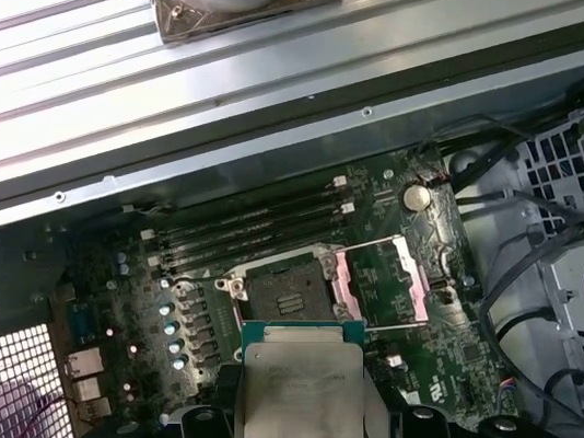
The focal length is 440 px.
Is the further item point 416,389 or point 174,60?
point 174,60

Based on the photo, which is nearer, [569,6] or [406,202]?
[406,202]

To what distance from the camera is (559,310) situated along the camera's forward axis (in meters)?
0.256

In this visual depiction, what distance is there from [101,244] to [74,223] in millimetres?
55

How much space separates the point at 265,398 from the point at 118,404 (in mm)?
216

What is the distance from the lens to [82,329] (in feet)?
1.044

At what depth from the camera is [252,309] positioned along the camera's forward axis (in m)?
0.325

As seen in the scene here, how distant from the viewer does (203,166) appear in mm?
186

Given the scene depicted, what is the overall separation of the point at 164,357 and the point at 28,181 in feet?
0.614

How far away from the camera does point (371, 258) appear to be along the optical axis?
13.07 inches

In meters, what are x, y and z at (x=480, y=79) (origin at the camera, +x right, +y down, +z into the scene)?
(0.082, -0.061, 0.189)

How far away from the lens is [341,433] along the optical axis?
154 millimetres

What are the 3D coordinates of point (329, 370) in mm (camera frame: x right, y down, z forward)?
(13, 54, 155)

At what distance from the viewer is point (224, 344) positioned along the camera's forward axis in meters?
0.326

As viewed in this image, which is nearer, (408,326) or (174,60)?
(408,326)

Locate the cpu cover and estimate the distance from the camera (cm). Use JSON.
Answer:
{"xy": [380, 284], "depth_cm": 33.1}

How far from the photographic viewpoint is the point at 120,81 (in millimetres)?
364

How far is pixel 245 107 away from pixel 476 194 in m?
0.202
